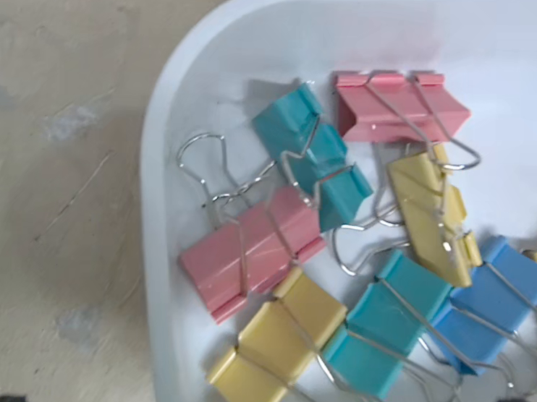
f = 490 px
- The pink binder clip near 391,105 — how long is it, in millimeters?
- About 51 millimeters.
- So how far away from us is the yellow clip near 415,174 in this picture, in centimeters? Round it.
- About 19 centimeters.
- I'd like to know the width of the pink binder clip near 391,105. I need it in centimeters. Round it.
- About 3 centimeters.
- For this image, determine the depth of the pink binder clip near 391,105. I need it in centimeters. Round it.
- About 19 centimeters.
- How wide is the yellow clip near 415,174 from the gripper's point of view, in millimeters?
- About 26 millimeters.
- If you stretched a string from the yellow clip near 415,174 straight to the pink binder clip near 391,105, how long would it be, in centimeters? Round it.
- About 3 centimeters.
